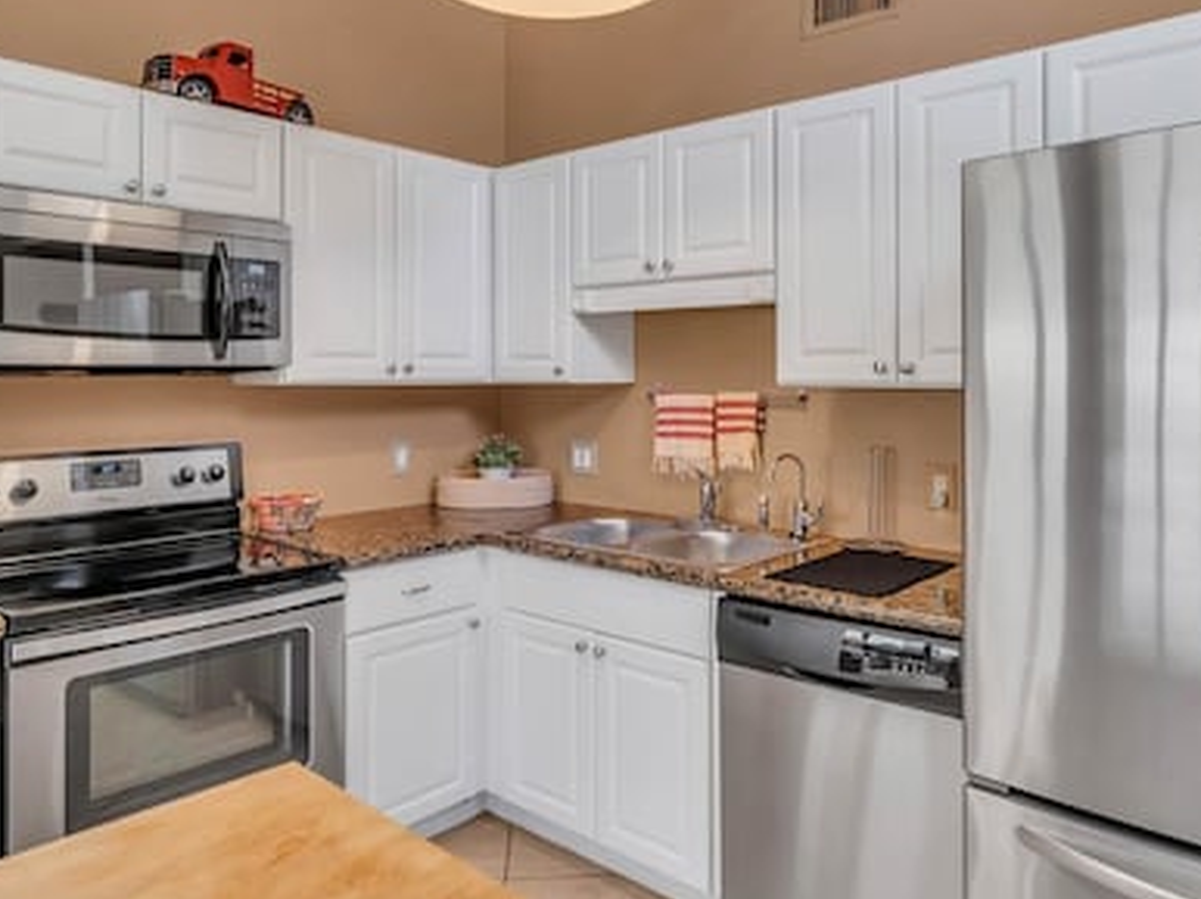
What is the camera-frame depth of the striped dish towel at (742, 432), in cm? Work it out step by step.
Edges: (738, 392), (738, 471)
Real size across the line of sight ~ 25.8 cm
Size in pixels = 471 - 392 = 79 px
Focal length ~ 930 px
Distance = focal length * real size / size in pixels = 930 * 25.8 / 79 = 303.7 cm
